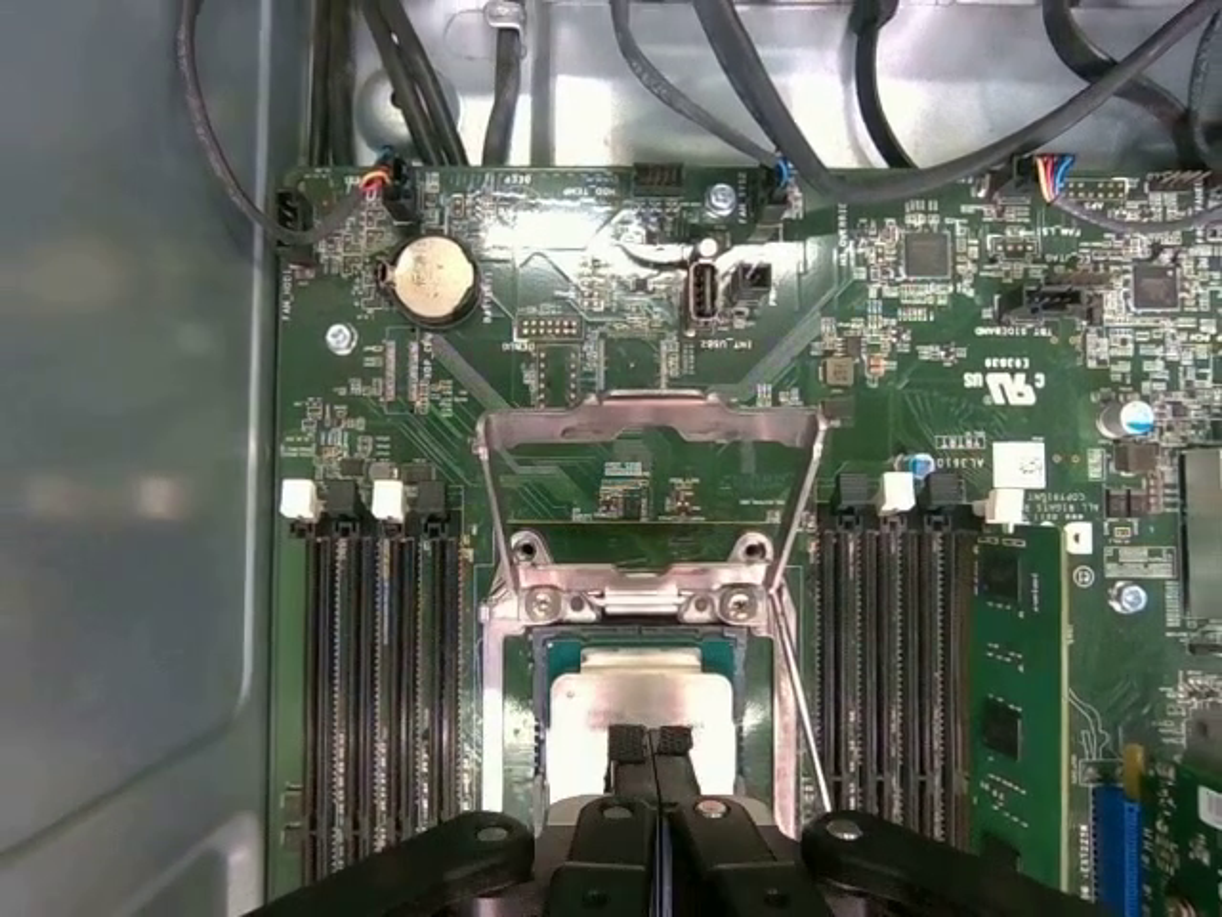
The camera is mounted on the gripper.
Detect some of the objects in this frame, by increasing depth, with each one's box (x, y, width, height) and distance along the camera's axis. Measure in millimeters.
1. black cable: [695, 0, 527, 204], 139 mm
2. black cable: [176, 0, 187, 246], 147 mm
3. blue connector slot: [1092, 785, 50, 132], 177 mm
4. black cable: [1041, 0, 158, 168], 180 mm
5. green computer motherboard: [269, 166, 953, 747], 181 mm
6. metal CPU socket bracket: [474, 390, 355, 439], 182 mm
7. black memory slot: [857, 531, 29, 283], 182 mm
8. black memory slot: [876, 527, 29, 294], 182 mm
9. black memory slot: [304, 533, 30, 350], 182 mm
10. black memory slot: [384, 537, 36, 305], 182 mm
11. black memory slot: [430, 537, 32, 284], 183 mm
12. black cable: [1050, 197, 172, 38], 189 mm
13. black cable: [853, 23, 62, 145], 196 mm
14. black cable: [380, 0, 88, 166], 200 mm
15. black cable: [361, 0, 84, 166], 200 mm
16. black cable: [481, 29, 40, 137], 203 mm
17. black cable: [307, 0, 27, 166], 205 mm
18. black cable: [327, 0, 28, 166], 205 mm

